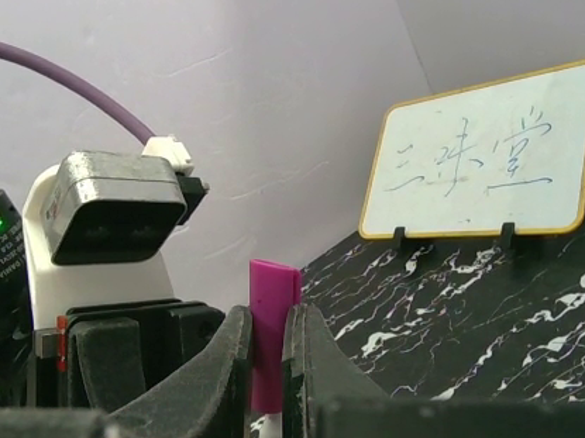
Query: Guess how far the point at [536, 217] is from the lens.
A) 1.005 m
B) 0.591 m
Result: B)
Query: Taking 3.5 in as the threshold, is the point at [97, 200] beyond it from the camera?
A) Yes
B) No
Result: A)
